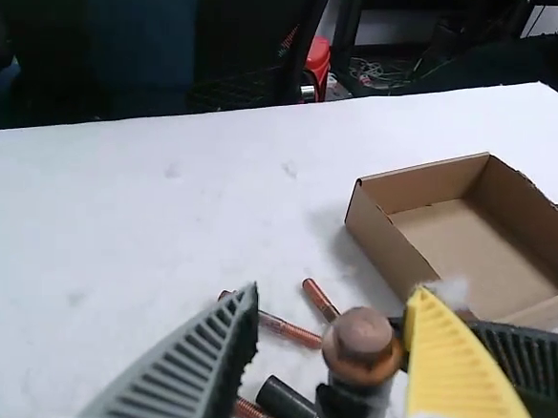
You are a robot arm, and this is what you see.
Query: Tell me the distance from the viewpoint to the surface at [347, 393]. Reply in plain English.
Result: Measured from the camera, the surface at [347, 393] is 12 cm away.
Query: Taking 20 cm as the threshold, is the surface at [91, 279] beyond it from the camera?
Result: Yep
Query: What's the range from the camera to the surface at [537, 319]? Reply in plain English.
Result: From the lens, the surface at [537, 319] is about 29 cm away.
Query: i need the depth for the surface at [393, 357]
Reply in plain English.
Result: In camera coordinates, the surface at [393, 357] has a depth of 11 cm.
Query: Which is closer: the surface at [177, 235], the surface at [224, 166]? Reply in plain English.
Result: Depth-wise, of the surface at [177, 235] and the surface at [224, 166], the nearer is the surface at [177, 235].
Query: So how far away from us is the surface at [347, 302] in this picture? Reply in plain English.
Result: The photo places the surface at [347, 302] at a depth of 32 cm.
Query: Checking: how far is the surface at [347, 393] from the surface at [347, 302]? Reply in plain English.
Result: The surface at [347, 393] and the surface at [347, 302] sit about 20 cm from each other.
